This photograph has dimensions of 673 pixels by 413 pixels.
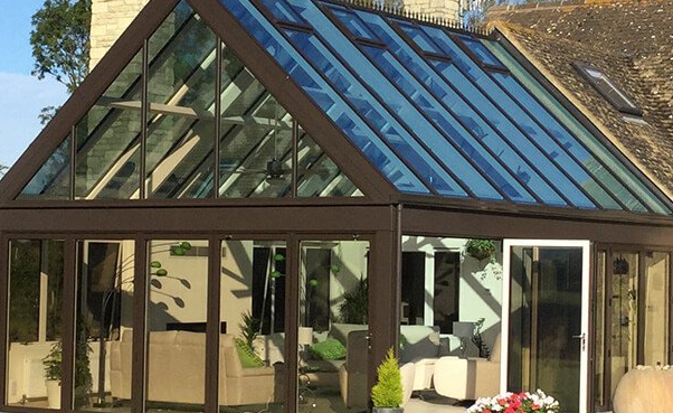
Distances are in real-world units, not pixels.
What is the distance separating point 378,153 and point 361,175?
440 mm

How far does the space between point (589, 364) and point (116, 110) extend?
5.99 metres

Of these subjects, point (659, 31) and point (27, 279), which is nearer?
point (27, 279)

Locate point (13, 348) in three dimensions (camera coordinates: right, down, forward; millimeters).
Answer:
(-3640, 1602, 15888)

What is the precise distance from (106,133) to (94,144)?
22cm

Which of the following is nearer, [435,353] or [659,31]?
[435,353]

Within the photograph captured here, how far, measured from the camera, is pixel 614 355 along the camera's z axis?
17.2 metres

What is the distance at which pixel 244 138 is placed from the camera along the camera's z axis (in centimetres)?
1470

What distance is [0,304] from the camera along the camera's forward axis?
15.9 m

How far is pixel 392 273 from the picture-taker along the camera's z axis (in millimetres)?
13715

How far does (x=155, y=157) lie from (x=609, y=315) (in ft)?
19.1

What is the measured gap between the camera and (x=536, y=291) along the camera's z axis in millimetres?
15795

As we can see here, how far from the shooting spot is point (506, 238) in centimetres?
1548

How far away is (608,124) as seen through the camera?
19.4 meters

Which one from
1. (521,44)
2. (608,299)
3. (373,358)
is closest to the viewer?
(373,358)

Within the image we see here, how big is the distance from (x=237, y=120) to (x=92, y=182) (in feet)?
6.56

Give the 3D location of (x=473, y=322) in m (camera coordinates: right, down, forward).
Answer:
(1.96, 1.67, 20.22)

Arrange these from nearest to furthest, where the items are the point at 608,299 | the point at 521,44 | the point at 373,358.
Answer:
the point at 373,358, the point at 608,299, the point at 521,44

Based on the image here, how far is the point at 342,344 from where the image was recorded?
1414 centimetres

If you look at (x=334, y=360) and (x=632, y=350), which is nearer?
(x=334, y=360)

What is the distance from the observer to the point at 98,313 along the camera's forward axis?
15393 millimetres

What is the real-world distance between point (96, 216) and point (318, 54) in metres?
3.02

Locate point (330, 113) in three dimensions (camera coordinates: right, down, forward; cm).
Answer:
(-6, -95, 1439)
